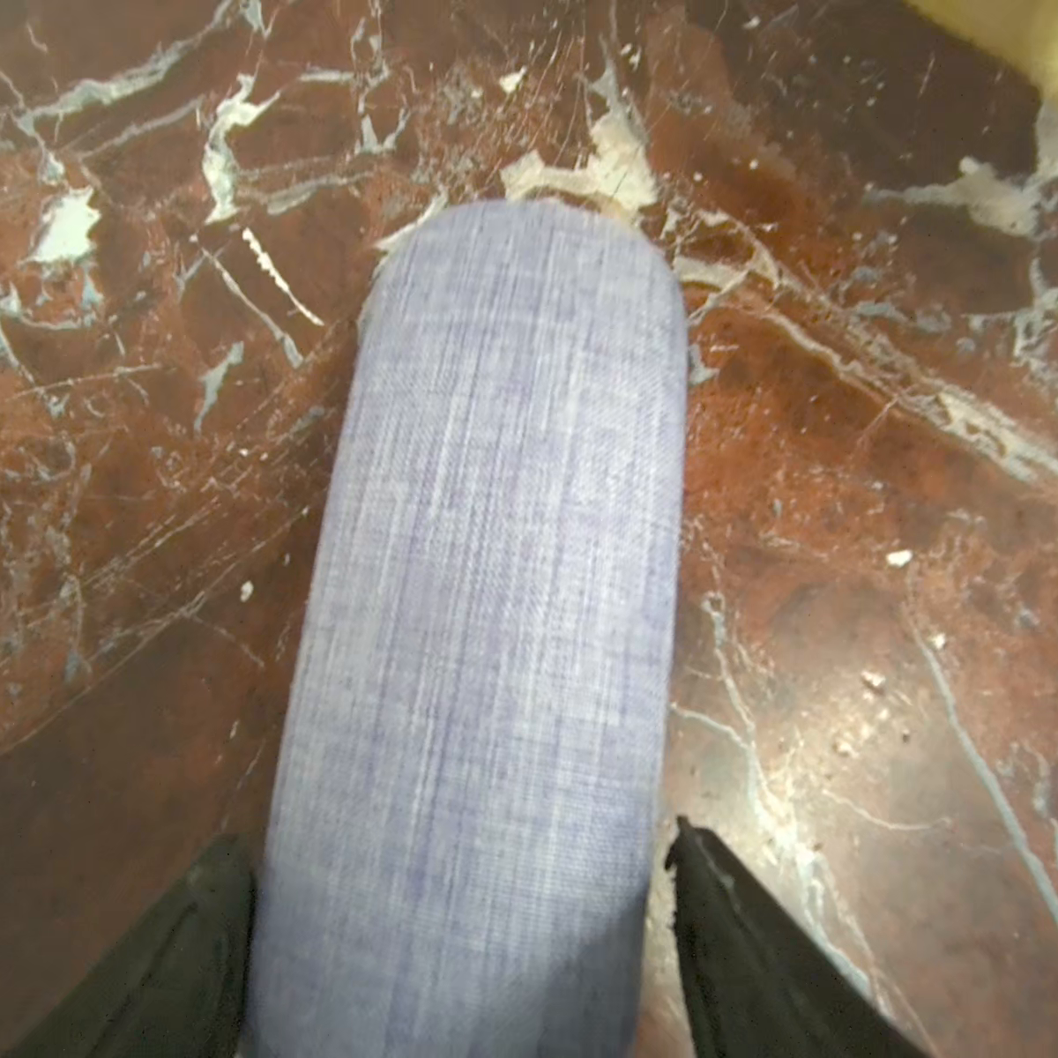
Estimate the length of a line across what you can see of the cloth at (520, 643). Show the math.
Real span ≈ 5.8 cm
Opposite edges: (305, 619), (670, 661)
Apparent span = sqrt((670 - 305)^2 + (661 - 619)^2) = 367 px
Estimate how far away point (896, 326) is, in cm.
14.0
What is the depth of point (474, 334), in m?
0.101
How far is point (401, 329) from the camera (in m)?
0.105
